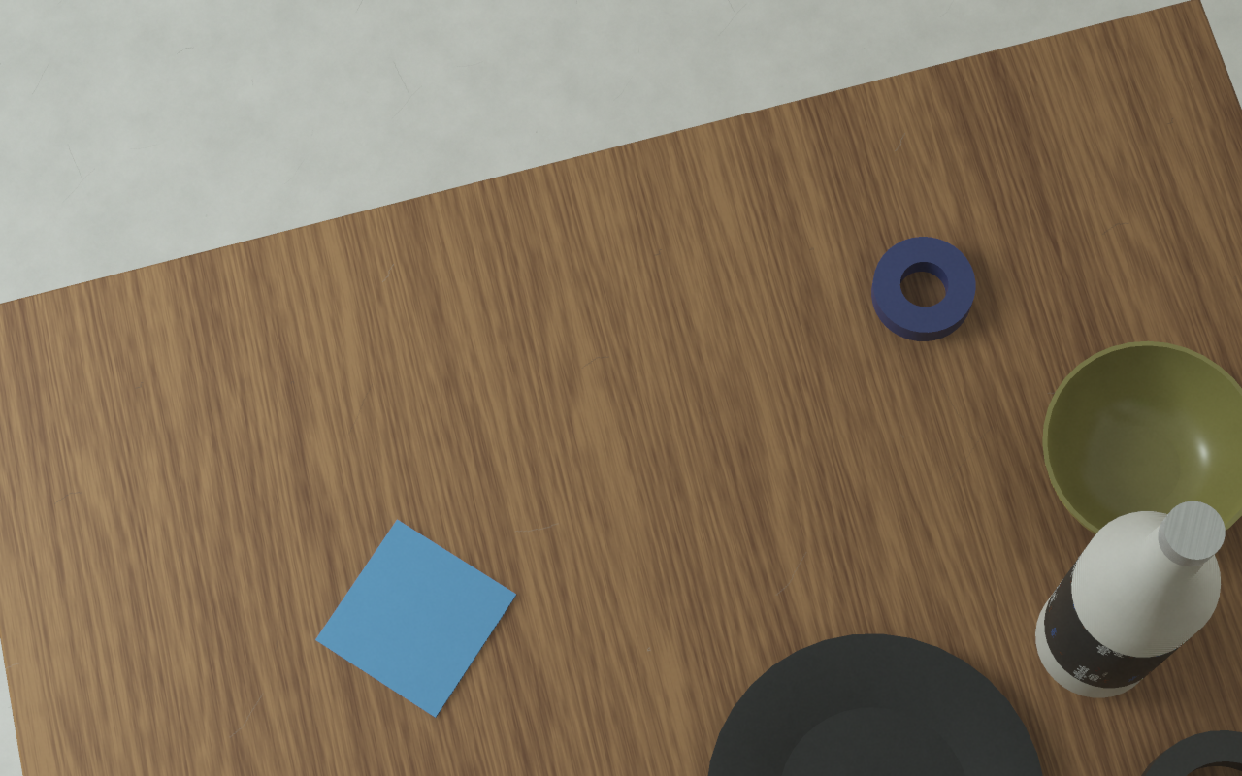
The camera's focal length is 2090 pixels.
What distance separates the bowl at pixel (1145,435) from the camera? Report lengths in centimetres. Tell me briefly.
137 centimeters or so.

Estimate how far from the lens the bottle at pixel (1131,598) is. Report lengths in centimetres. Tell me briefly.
Looks like 112 centimeters.

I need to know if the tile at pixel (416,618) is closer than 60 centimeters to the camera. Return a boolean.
false

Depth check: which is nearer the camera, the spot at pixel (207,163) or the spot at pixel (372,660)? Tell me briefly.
It's the spot at pixel (372,660).

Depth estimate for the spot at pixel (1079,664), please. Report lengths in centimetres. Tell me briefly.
Roughly 125 centimeters from the viewpoint.

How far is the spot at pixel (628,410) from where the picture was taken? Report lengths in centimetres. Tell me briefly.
That's 139 centimeters.

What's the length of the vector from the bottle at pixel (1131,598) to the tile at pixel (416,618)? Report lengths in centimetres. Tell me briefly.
Around 47 centimeters.

